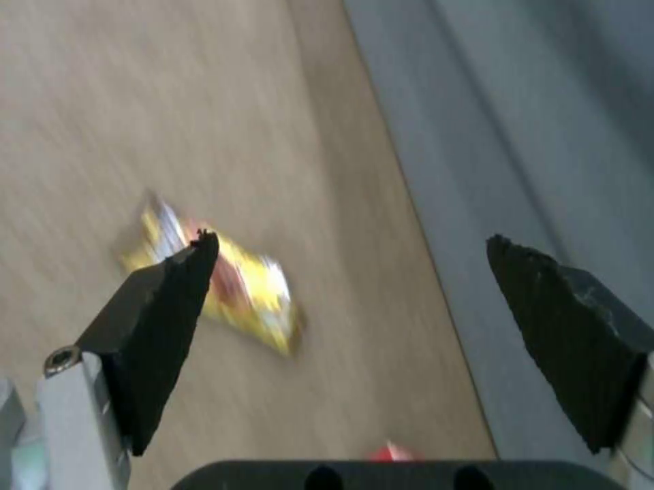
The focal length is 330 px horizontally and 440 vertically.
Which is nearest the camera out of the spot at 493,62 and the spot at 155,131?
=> The spot at 493,62.
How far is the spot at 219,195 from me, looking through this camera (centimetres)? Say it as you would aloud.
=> Forty-four centimetres.
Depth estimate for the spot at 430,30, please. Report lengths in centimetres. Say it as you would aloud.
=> Thirty-eight centimetres.
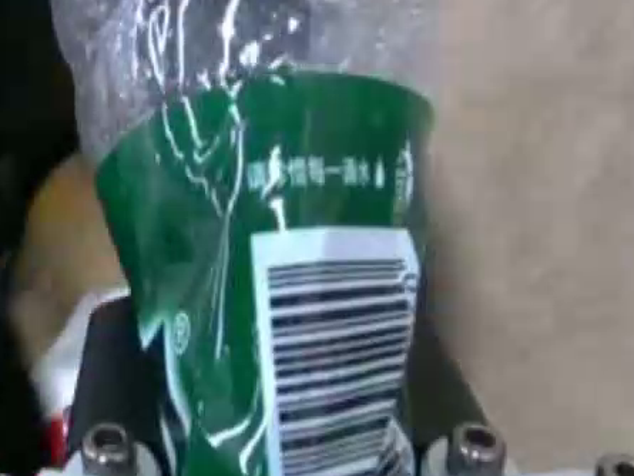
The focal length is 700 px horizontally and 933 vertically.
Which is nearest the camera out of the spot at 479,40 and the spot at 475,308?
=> The spot at 475,308.
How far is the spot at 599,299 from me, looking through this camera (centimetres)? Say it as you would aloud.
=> Fifty-three centimetres.
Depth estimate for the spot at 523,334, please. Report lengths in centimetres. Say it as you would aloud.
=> Fifty-two centimetres.
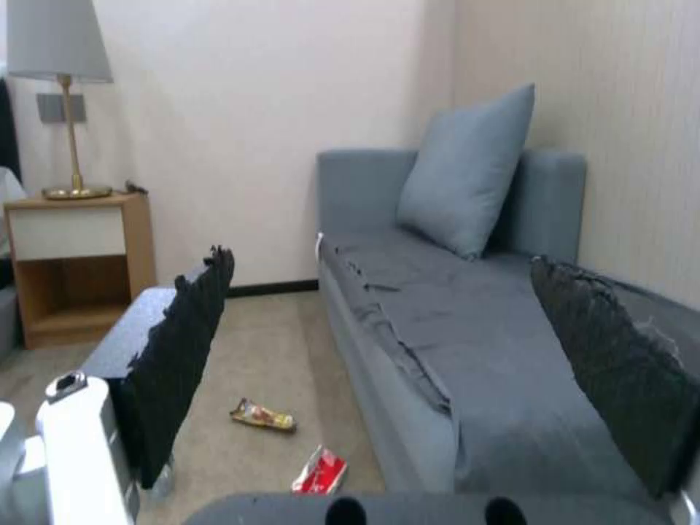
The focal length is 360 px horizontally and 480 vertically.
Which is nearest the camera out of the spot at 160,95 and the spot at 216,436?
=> The spot at 216,436.
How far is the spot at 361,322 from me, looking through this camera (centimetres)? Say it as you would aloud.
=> Eighty-seven centimetres.
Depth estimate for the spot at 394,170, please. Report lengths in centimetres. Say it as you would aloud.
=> One hundred seventy-nine centimetres.
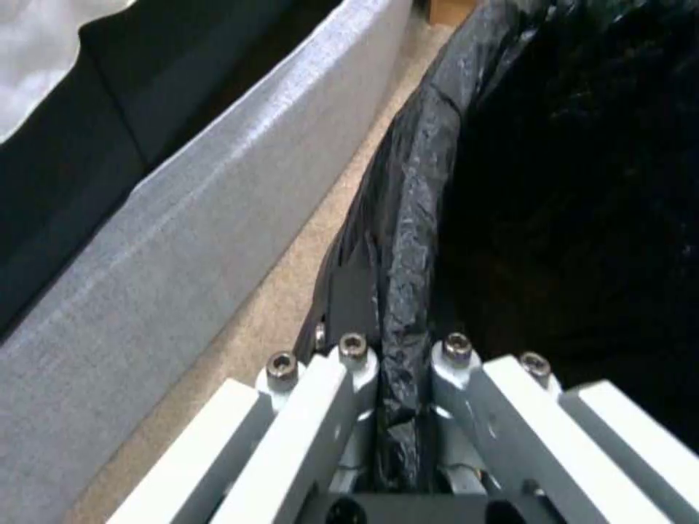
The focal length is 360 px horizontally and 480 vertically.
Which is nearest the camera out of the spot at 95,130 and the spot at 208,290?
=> The spot at 95,130.
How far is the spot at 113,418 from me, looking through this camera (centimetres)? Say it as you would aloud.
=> Thirty-seven centimetres.
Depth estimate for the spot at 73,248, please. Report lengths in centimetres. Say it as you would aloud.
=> Twenty-nine centimetres.
